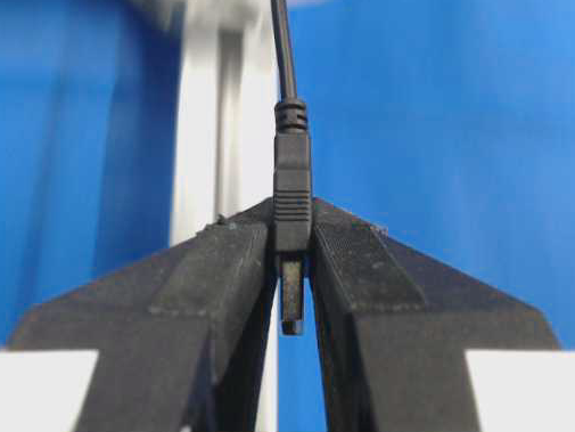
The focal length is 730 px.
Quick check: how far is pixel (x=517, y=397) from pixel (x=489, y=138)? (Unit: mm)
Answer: 210 millimetres.
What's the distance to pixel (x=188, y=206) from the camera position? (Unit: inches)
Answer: 8.2 inches.
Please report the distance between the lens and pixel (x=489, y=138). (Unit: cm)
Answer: 26.4 centimetres.
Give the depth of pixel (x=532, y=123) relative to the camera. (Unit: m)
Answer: 0.270 metres.
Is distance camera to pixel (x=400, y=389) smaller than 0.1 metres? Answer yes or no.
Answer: Yes.
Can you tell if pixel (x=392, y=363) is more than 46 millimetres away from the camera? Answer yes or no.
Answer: Yes.
